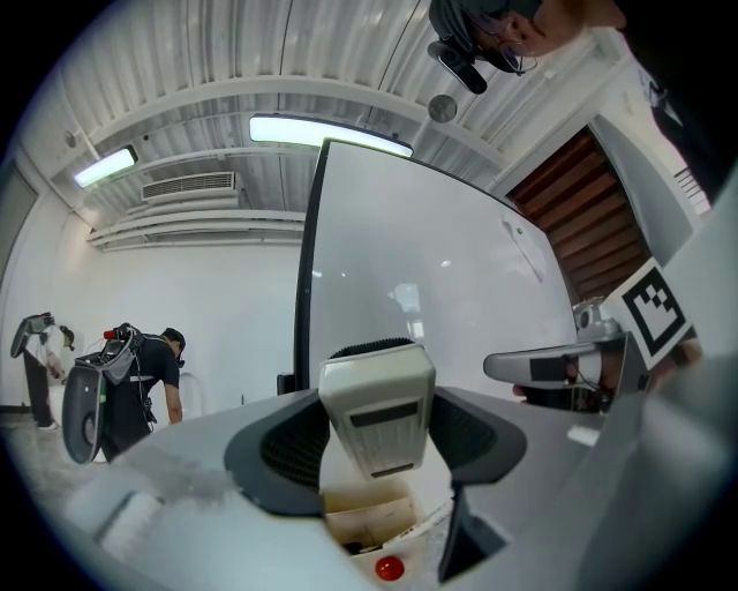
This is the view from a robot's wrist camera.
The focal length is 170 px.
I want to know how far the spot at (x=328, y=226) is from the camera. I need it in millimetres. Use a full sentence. From the lens, the spot at (x=328, y=226) is about 288 mm away.
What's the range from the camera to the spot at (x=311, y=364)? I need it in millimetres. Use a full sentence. The range from the camera to the spot at (x=311, y=364) is 218 mm.
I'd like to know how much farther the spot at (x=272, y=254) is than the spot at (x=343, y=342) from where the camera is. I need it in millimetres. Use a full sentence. Along the optical axis, the spot at (x=272, y=254) lies beyond the spot at (x=343, y=342) by 1693 mm.
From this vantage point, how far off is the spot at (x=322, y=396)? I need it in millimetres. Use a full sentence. The camera sees the spot at (x=322, y=396) at a depth of 81 mm.
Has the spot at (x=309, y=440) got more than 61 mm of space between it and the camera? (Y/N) Y
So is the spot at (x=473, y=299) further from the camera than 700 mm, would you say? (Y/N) N
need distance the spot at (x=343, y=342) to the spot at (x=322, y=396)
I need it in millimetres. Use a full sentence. The estimated distance from the spot at (x=322, y=396) to the spot at (x=343, y=342) is 161 mm.
